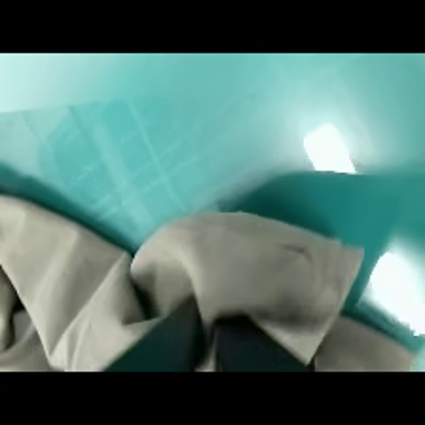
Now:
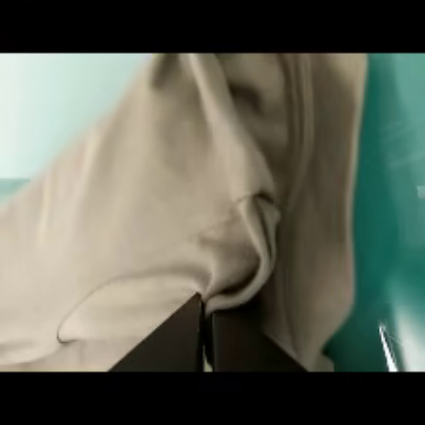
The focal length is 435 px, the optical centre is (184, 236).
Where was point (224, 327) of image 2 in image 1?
on the gripper
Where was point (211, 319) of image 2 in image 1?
on the gripper
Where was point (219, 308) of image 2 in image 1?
on the gripper
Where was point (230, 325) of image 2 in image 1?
on the gripper
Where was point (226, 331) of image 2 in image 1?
on the gripper
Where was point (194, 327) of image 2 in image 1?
on the gripper
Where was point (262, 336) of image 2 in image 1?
on the gripper
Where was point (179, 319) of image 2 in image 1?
on the gripper
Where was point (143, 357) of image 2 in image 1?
on the gripper
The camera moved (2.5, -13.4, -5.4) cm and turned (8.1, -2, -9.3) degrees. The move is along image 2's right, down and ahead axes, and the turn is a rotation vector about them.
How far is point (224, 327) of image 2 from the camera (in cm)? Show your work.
Same point in image 1: it moves with the camera, so can't triangulate
Depth by eye ≈ 12.9 cm
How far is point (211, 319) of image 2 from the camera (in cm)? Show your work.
Same point in image 1: it moves with the camera, so can't triangulate
Depth by eye ≈ 13.9 cm
